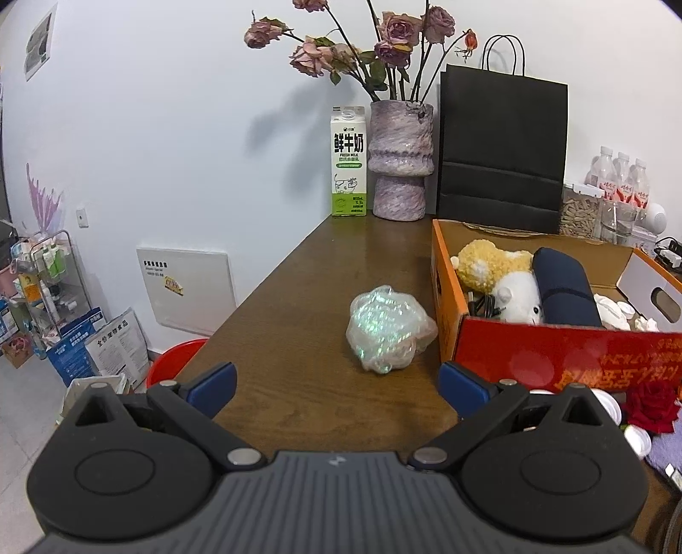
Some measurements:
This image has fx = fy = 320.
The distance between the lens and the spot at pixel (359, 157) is 61.0 cm.
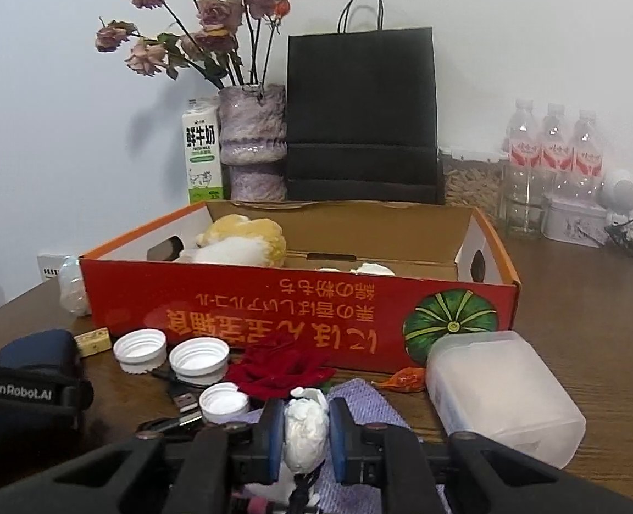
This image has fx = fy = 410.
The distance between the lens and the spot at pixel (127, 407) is 23.5 cm.
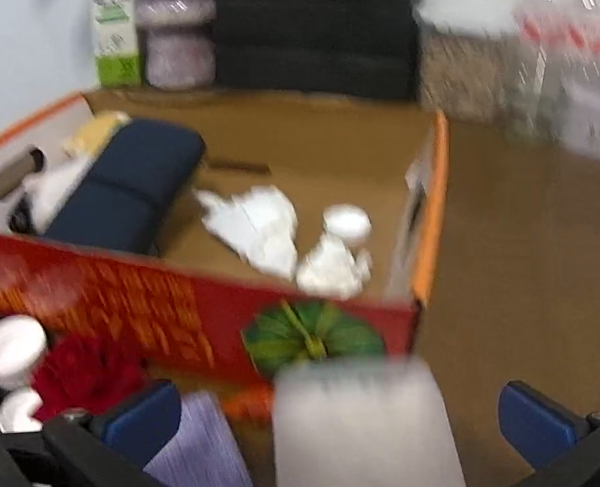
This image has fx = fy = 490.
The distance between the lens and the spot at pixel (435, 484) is 14.3 cm.
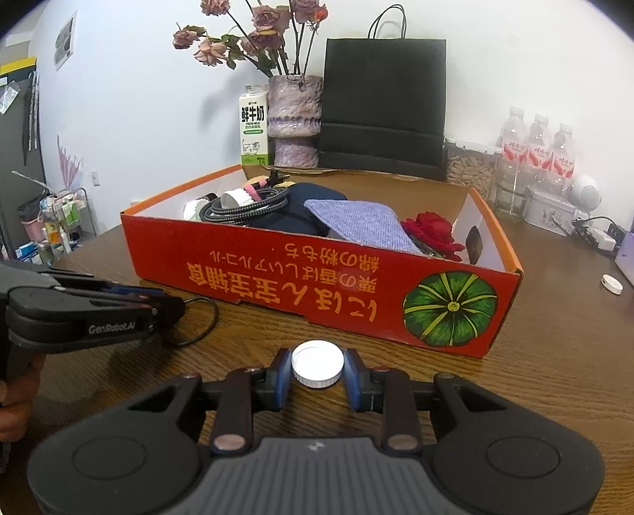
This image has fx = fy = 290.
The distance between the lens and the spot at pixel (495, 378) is 16.9 cm.
